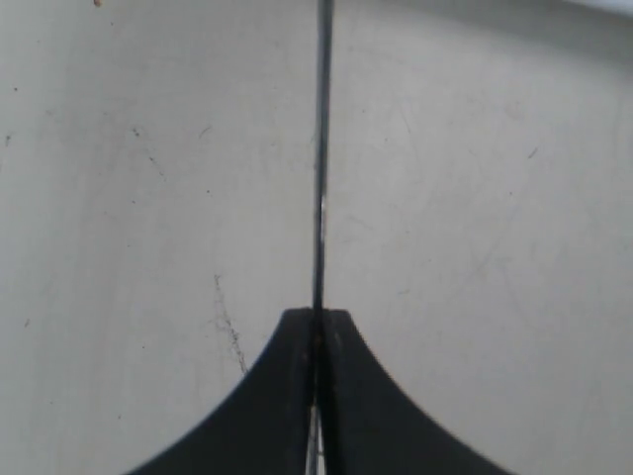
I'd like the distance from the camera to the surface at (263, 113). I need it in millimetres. 195 millimetres
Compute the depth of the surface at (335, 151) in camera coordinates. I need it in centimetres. 19.3 centimetres
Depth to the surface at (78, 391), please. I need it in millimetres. 224 millimetres
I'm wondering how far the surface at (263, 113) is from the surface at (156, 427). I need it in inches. 5.8 inches
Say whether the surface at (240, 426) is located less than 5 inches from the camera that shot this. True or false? True
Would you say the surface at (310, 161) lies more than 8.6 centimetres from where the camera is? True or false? True
